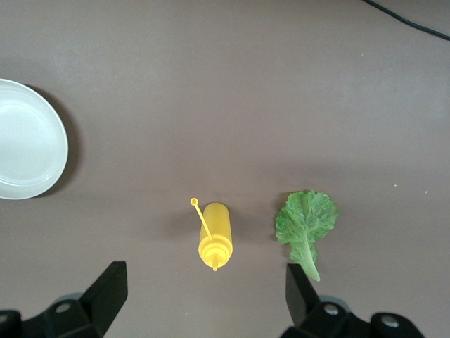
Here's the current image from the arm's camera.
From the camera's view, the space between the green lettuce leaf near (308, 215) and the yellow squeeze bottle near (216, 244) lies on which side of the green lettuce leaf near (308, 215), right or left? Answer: left
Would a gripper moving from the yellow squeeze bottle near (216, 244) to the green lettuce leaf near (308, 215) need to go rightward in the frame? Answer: yes
